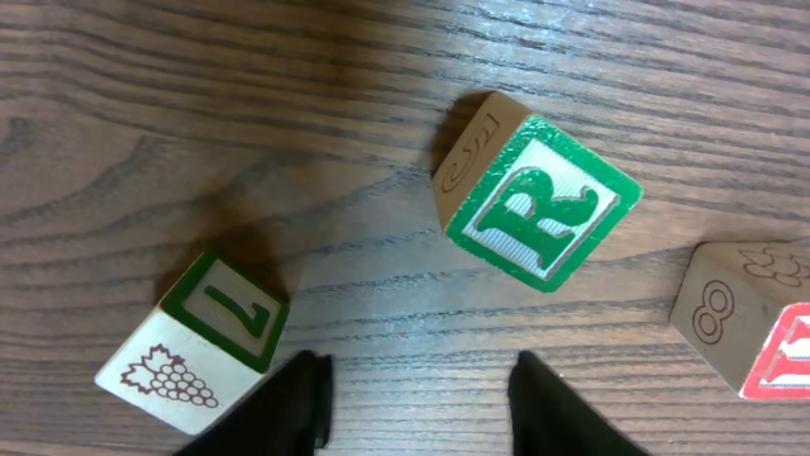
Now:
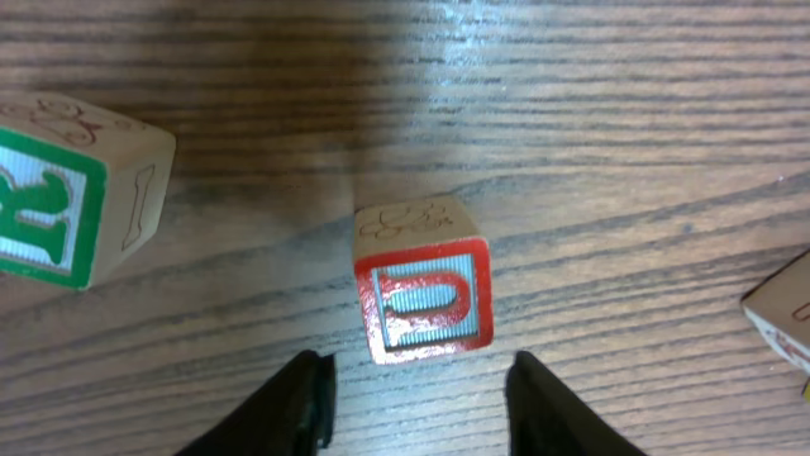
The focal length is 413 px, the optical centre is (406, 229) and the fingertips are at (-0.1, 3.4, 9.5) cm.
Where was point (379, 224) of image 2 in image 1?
[761, 267]
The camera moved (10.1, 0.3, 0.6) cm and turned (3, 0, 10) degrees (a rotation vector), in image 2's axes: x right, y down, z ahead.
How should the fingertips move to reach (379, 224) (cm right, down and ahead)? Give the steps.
Match in image 1: (761, 267)
Lens distortion: small
Without the rotation = (761, 267) rotated by (-3, 0, -10) degrees = (765, 226)
Shift in x = 765 - 379 = 386 px
Pixels from centre = 765 - 406 = 359 px
Depth = (focal length * move right - pixels from centre * move ahead) / shift = (413 * 10.1 - 359 * 0.6) / 386 = (4171.3 - 215.4) / 386 = 3955.9 / 386 = 10.2 cm
Right of the camera = (x - centre x) * depth / focal length = (379 - 406) * 10.2 / 413 = -0.7 cm
Down from the camera = (y - centre y) * depth / focal length = (224 - 229) * 10.2 / 413 = -0.1 cm
From the fingertips = (right, down, depth) - fingertips = (-0.7, -0.1, 10.2) - (-0.1, 3.4, 9.5) = (-0.6, -3.5, 0.7) cm
Between the fingers? no
